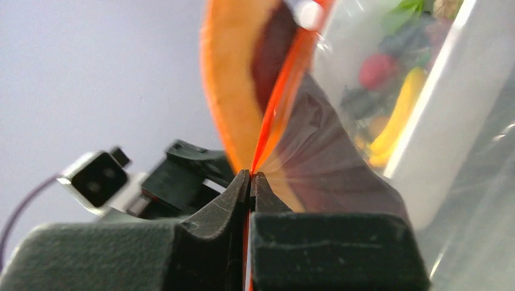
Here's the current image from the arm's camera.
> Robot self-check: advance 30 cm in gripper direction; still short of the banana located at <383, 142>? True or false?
false
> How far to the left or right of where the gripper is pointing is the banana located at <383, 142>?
7.7 in to the right
